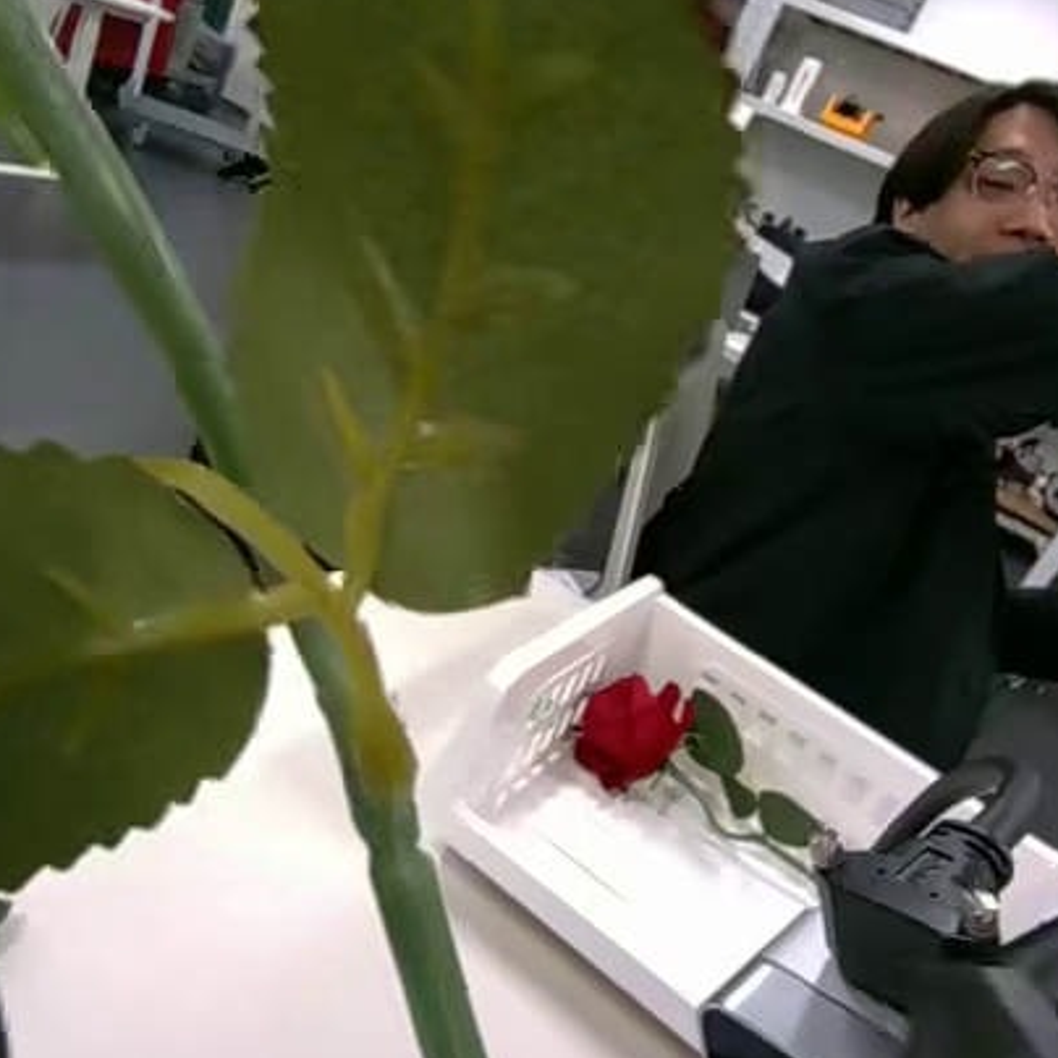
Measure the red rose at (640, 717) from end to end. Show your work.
Physical span ~ 8.9 cm
Endpoints: (589, 769), (674, 684)
Span in the image = sqrt((674 - 589)**2 + (769 - 684)**2) = 120 px
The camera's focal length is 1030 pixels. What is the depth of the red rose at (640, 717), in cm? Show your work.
Distance = focal length * physical span / span in the image = 1030 * 8.9 / 120 = 76.4 cm
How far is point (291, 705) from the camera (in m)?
0.687
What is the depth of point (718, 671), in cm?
77.0
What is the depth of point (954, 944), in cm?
11.5
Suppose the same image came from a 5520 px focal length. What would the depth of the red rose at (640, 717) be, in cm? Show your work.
Distance = focal length * physical span / span in the image = 5520 * 8.9 / 120 = 409.4 cm
